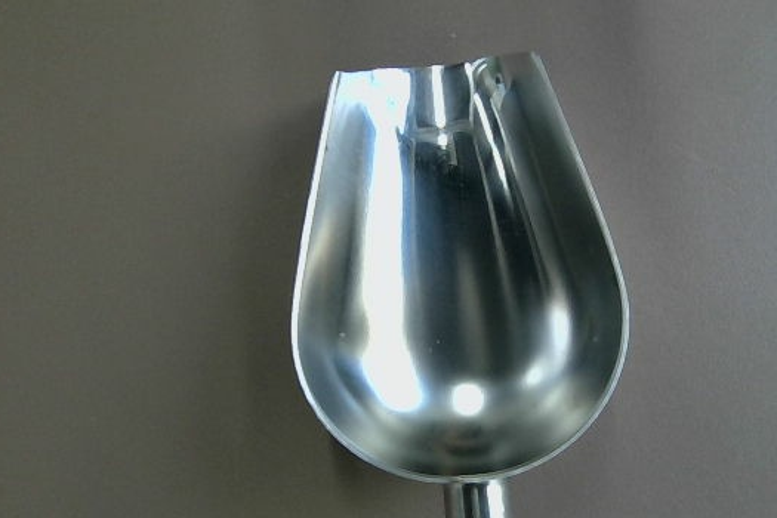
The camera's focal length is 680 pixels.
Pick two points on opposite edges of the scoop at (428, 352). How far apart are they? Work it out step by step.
True size: about 9.8 cm
Edge pixels: (293, 352), (625, 352)
Size in pixels = 625 - 293 = 332 px
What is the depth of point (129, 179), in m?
0.253
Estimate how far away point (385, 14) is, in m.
0.256
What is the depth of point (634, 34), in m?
0.251
